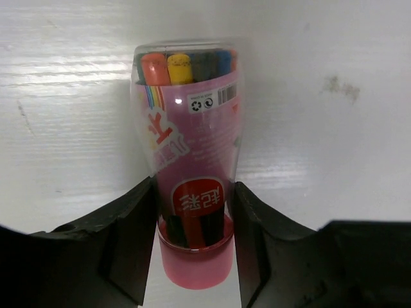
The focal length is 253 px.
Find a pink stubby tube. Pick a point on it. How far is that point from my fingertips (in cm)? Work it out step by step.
Where the fingertips would meet: pixel (194, 184), depth ~ 14.9 cm
Pink stubby tube: pixel (190, 147), depth ~ 10.2 cm
Forward = object depth - fingertip depth = 10.2 - 14.9 = -4.7 cm
Right of the fingertips ~ 0.0 cm
Down from the fingertips ~ -2.0 cm
Total distance = sqrt(forward**2 + right**2 + down**2) = sqrt((-4.7)**2 + 0.0**2 + (-2.0)**2) = 5.1 cm
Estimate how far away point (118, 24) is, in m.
0.118
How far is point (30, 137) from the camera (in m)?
0.132
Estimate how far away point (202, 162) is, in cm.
10.7
